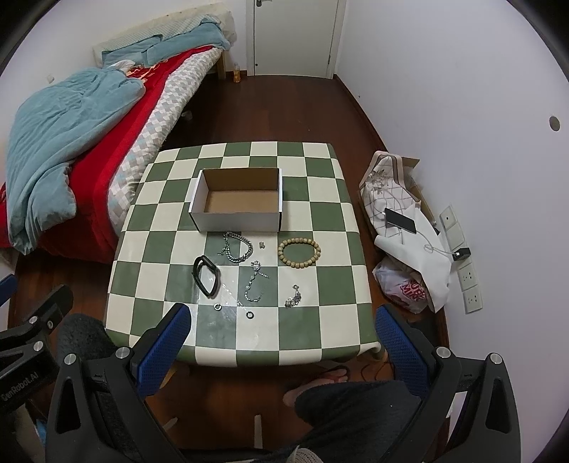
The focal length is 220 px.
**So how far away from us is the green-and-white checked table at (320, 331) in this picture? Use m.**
0.372 metres

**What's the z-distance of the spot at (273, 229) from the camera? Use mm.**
454 millimetres

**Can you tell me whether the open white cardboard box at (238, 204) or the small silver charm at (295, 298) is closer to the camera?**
the small silver charm

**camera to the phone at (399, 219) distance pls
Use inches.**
31.3 inches

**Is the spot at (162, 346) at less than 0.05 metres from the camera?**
no

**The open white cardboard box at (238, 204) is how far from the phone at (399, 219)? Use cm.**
64.9 centimetres

